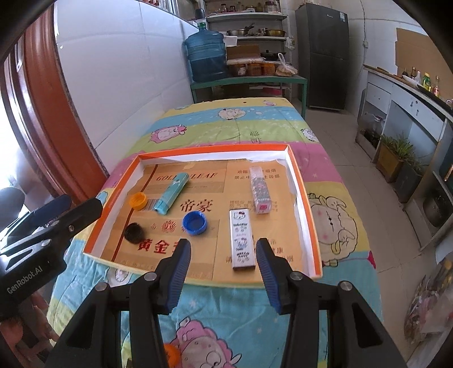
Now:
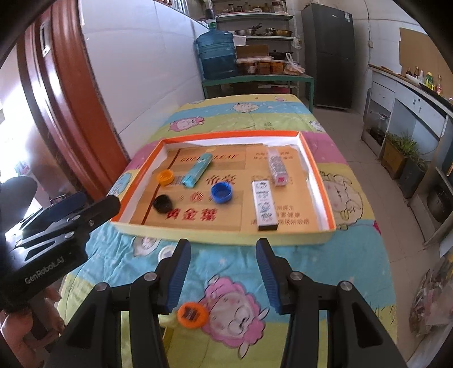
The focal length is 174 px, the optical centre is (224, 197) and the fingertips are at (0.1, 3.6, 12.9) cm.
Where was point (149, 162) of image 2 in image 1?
[124, 181]
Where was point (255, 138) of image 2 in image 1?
[238, 153]
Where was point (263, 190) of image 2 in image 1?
[241, 222]
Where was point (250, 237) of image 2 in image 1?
[223, 279]
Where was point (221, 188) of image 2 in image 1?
[194, 218]
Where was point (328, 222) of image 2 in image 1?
[314, 263]
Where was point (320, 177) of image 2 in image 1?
[308, 203]
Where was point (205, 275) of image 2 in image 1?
[176, 316]
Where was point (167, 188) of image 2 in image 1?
[140, 213]
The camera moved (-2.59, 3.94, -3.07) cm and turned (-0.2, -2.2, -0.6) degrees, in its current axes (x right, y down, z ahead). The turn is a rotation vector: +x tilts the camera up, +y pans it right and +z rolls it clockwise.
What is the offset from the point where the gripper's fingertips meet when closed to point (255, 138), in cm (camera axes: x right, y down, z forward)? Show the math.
In image 1: (238, 153)
Lens distortion: too large to triangulate
Depth: about 33.6 cm
Right of the camera: about 6.3 cm
Down from the camera: about -12.0 cm
From the fingertips = (right, down, depth) - fingertips = (6.3, -12.0, 33.6) - (0.1, 3.6, 12.9) = (6.2, -15.6, 20.7) cm
Between the fingers? no
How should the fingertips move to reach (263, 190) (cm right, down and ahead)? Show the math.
In image 1: (241, 222)
Lens distortion: small
With the camera's turn undone = (241, 222) rotated by (0.2, 2.2, 0.6) degrees = (248, 222)
Disparity in y = 222 - 190 = 32 px
Pixels from centre = 222 - 197 = 25 px
Depth = (focal length * move down - pixels from centre * move ahead) / disparity = (174 * 3.94 - 25 * (-3.07)) / 32 = (685.56 - (-76.75)) / 32 = 762.31 / 32 = 23.8 cm
Right of the camera = (x - centre x) * depth / focal length = (263 - 224) * 23.8 / 174 = 5.3 cm
Down from the camera = (y - centre y) * depth / focal length = (190 - 197) * 23.8 / 174 = -1.0 cm
From the fingertips = (right, down, depth) - fingertips = (5.3, -1.0, 23.8) - (0.1, 3.6, 12.9) = (5.2, -4.6, 10.9) cm
Between the fingers? no
